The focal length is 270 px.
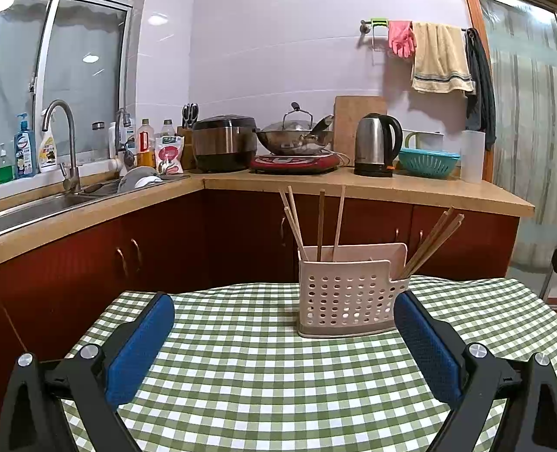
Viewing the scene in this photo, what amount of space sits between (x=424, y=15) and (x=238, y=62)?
1.056m

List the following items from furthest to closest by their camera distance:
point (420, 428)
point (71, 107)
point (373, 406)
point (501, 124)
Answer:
1. point (501, 124)
2. point (71, 107)
3. point (373, 406)
4. point (420, 428)

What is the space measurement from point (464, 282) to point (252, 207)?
68.5 cm

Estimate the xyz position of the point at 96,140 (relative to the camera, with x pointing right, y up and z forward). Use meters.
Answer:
(-0.950, 0.435, 1.102)

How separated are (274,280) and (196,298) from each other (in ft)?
1.454

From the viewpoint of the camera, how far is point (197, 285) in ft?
3.154

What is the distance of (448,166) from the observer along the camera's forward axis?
84.7 cm

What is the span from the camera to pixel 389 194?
0.689 m

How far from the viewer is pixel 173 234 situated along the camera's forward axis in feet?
2.729

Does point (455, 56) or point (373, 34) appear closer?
point (455, 56)

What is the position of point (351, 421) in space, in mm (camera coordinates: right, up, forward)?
(87, -240, 254)

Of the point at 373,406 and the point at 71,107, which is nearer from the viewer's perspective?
the point at 373,406

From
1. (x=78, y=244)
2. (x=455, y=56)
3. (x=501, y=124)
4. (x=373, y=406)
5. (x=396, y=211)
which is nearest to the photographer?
(x=373, y=406)

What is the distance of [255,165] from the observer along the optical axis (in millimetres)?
973

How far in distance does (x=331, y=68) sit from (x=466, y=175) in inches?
31.74

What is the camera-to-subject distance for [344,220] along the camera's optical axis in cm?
77.7

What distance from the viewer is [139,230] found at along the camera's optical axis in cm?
69.3

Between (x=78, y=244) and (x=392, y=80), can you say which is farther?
(x=392, y=80)

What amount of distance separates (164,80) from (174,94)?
0.118 metres

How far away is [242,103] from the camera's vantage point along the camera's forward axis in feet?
4.520

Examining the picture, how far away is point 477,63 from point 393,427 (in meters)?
1.326

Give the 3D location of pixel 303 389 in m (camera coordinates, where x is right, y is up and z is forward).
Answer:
(0.032, -0.222, 0.313)

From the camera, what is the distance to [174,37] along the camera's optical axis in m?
1.253
